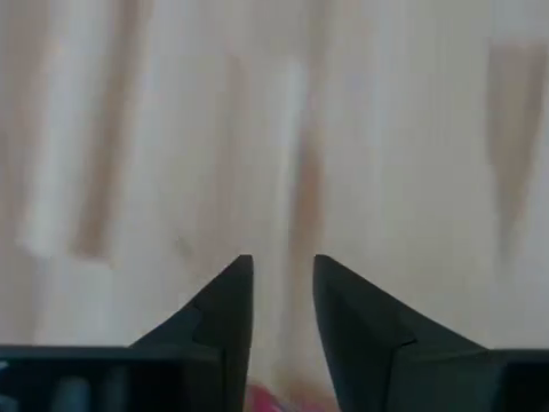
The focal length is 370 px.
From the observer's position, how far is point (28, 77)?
0.19 metres

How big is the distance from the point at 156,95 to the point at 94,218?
0.07 metres

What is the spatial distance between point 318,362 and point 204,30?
7.11 inches

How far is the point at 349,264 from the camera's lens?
183mm

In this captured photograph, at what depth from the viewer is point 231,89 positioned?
0.638ft

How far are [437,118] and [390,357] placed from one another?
0.16 meters

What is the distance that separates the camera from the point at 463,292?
0.18 meters

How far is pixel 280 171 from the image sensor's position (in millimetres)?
189

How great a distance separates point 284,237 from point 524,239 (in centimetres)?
11.8

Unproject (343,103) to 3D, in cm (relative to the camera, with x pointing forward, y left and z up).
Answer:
(19.5, -3.6, 5.3)

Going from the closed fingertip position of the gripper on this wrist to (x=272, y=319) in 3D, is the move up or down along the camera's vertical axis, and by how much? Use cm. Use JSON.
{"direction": "down", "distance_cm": 3.5}

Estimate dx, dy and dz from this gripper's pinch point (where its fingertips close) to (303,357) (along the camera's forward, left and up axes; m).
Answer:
(0.066, -0.010, -0.052)

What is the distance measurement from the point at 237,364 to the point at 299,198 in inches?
4.86

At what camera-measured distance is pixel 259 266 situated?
182 millimetres

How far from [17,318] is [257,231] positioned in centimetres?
12.6

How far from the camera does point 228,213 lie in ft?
0.61

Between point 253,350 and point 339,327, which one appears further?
point 253,350

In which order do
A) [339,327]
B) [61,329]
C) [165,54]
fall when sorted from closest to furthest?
[339,327], [61,329], [165,54]

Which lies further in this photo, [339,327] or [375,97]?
[375,97]

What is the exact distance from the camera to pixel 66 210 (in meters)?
0.18

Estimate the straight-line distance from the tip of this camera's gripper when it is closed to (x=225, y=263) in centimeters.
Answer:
7.7

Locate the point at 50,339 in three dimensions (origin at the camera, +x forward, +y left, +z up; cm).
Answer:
(17.3, 10.9, -6.5)

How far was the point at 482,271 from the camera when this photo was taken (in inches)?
7.24

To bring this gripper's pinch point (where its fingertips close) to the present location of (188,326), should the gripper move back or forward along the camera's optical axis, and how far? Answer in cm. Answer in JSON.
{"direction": "back", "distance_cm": 4.7}

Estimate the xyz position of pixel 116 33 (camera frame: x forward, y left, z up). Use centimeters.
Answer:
(19.7, 8.7, 9.4)

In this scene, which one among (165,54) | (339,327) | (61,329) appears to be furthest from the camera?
(165,54)
